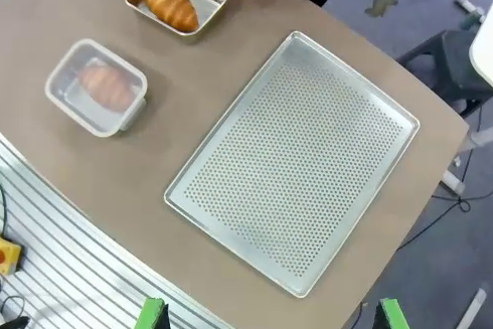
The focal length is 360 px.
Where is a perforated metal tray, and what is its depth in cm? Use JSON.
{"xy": [292, 161], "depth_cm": 64.4}
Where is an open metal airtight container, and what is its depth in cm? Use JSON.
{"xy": [200, 4], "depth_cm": 64.3}
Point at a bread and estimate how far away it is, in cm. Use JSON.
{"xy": [171, 6], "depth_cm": 59.6}
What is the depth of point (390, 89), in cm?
66.6
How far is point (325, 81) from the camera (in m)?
0.66
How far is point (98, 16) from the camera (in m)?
0.63
